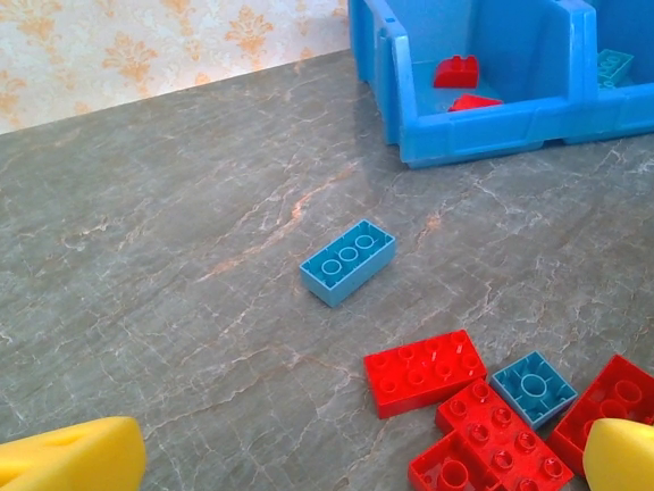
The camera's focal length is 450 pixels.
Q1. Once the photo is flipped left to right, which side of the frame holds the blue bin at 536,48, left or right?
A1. Left

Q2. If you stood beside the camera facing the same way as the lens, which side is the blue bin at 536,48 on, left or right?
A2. Right

